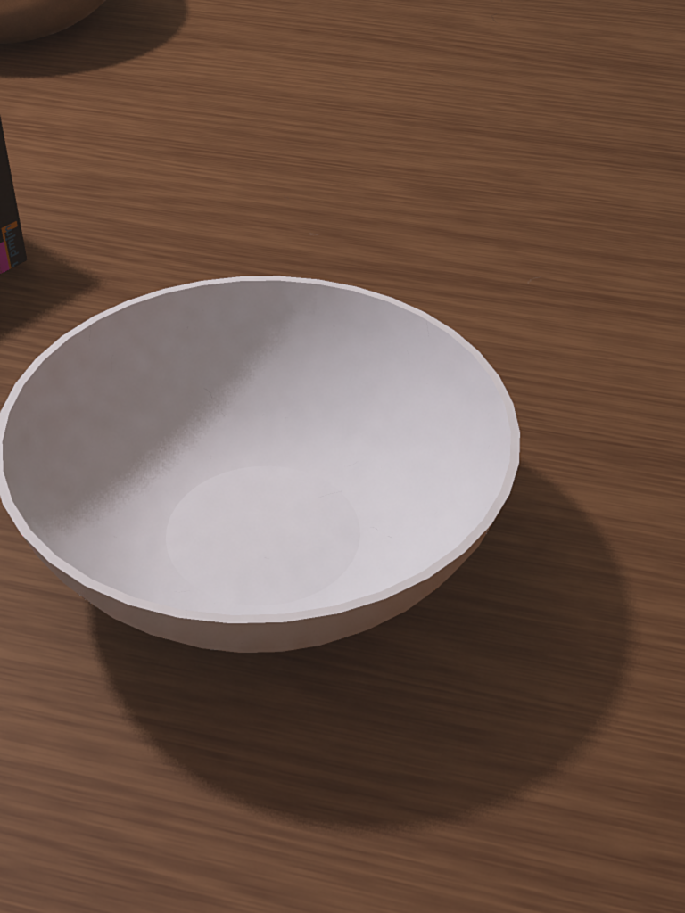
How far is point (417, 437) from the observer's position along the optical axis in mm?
453

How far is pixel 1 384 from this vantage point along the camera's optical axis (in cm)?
50.6

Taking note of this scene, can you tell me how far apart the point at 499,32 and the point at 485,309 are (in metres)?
0.31

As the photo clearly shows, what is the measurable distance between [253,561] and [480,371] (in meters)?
0.10

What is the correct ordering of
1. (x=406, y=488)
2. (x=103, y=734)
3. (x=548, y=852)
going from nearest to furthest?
(x=548, y=852) → (x=103, y=734) → (x=406, y=488)

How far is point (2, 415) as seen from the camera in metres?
0.41

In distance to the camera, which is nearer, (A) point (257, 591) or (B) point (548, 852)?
(B) point (548, 852)

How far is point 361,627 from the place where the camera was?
36.2 cm

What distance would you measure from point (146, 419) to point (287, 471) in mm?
57

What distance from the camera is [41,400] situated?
1.399 ft

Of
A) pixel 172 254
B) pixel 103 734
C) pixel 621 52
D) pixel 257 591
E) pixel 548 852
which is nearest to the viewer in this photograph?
pixel 548 852

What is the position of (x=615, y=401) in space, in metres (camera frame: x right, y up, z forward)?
(0.114, 0.023, 0.504)

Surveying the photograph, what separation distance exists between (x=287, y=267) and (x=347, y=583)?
0.20m

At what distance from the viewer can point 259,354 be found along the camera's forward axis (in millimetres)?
476

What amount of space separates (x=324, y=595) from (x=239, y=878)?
0.10 metres

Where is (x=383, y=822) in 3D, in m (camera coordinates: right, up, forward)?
(0.012, -0.108, 0.358)

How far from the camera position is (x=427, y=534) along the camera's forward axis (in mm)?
425

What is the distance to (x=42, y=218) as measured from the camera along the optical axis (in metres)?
0.60

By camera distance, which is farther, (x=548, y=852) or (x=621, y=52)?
(x=621, y=52)

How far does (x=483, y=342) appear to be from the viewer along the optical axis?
0.53 m

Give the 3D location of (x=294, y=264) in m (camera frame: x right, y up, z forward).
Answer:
(-0.023, 0.091, 0.576)

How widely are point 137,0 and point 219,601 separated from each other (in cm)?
53.6
